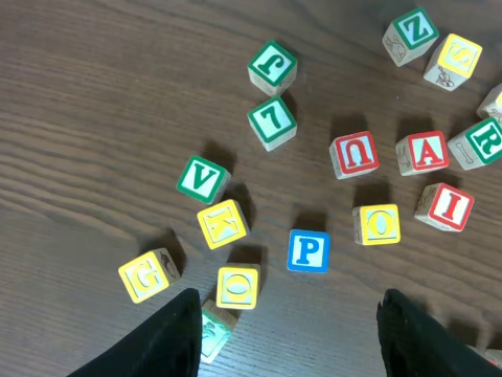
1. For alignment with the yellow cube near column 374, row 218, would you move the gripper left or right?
Hmm, right.
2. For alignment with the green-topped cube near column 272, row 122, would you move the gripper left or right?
Hmm, left.
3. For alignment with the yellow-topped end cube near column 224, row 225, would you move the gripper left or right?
Hmm, left.
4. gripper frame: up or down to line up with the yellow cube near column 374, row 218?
In the tool frame, the vertical direction toward the yellow cube near column 374, row 218 is down.
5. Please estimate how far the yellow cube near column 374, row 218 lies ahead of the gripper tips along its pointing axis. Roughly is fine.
About 15 cm along the axis.
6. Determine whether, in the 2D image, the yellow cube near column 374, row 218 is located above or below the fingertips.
In the 2D image, the yellow cube near column 374, row 218 is above the fingertips.
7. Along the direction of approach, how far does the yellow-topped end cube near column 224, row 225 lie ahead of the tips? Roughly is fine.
Approximately 15 cm.
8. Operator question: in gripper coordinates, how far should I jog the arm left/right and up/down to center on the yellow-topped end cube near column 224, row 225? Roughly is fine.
It's 5 cm left and 7 cm down in the gripper's frame.
